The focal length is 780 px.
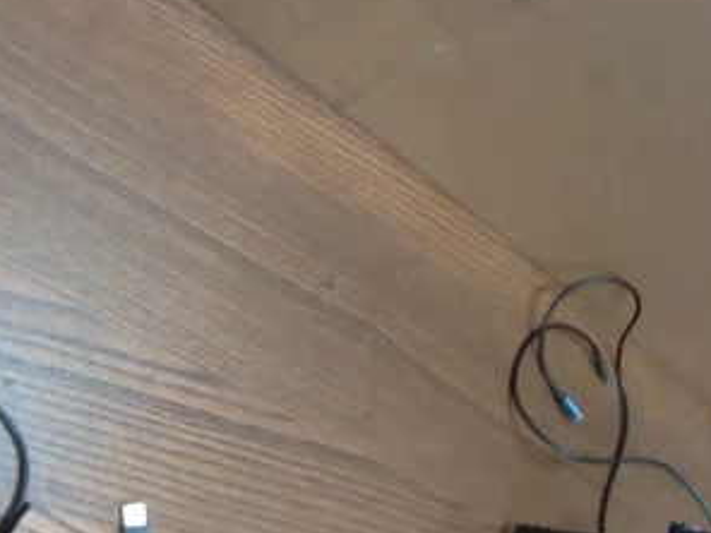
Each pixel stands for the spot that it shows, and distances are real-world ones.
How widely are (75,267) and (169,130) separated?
12.6 cm

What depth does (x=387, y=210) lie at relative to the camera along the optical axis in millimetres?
676

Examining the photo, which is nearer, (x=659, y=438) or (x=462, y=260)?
(x=462, y=260)

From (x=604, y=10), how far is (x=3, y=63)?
1.249ft

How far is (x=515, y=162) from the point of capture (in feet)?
2.21

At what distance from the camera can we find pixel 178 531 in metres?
0.49

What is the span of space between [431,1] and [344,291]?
0.22m

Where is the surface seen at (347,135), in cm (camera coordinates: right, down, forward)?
(-1.0, -10.7, 66.1)

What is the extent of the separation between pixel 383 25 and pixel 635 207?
0.898 feet

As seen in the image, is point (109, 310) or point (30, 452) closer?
point (30, 452)

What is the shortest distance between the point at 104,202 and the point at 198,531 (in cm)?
22.5

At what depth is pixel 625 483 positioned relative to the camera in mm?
830

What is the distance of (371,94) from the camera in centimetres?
63.9

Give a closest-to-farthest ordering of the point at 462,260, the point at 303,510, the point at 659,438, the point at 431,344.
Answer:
the point at 303,510
the point at 431,344
the point at 462,260
the point at 659,438

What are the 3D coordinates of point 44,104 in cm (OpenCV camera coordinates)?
(-19.9, -10.4, 48.4)

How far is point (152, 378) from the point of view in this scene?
496 mm

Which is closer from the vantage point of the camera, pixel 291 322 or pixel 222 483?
pixel 222 483

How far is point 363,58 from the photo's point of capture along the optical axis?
607 mm

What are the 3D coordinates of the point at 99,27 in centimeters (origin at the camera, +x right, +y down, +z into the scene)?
(-17.5, -16.3, 52.4)

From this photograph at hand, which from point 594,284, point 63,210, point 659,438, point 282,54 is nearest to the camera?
point 63,210

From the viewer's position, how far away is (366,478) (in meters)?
0.60

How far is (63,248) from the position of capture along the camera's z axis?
0.47 m

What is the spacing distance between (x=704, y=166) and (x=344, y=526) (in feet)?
1.26
